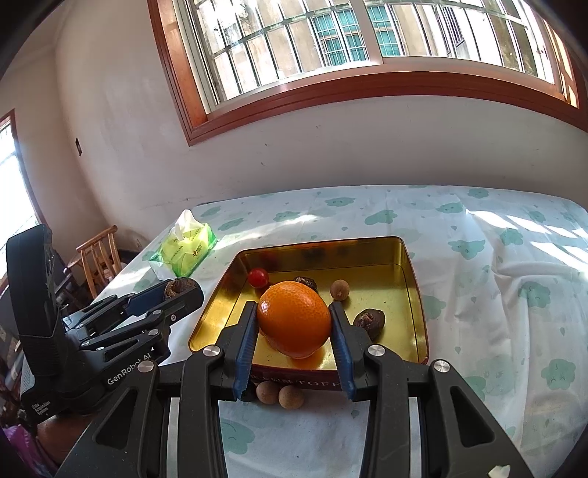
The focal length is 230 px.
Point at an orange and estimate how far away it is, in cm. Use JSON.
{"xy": [294, 324], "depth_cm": 10.0}
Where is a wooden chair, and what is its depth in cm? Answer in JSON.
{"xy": [99, 257], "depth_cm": 98.8}
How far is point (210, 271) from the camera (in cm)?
40.3
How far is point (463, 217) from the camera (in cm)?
33.0
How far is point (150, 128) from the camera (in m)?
0.849
